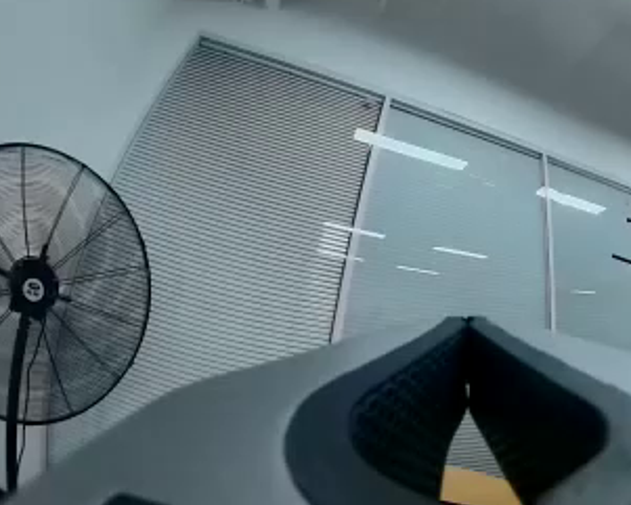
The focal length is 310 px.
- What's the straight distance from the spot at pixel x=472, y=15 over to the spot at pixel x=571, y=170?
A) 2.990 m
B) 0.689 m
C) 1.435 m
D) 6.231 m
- C
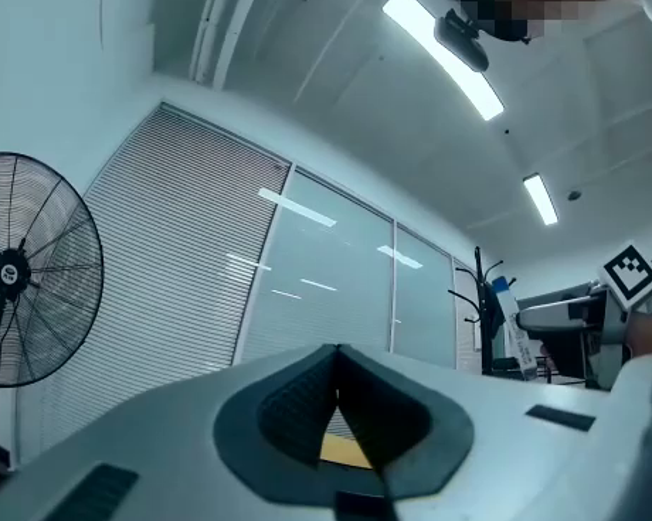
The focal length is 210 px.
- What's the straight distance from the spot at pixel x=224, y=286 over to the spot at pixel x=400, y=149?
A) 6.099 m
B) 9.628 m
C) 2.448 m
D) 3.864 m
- C
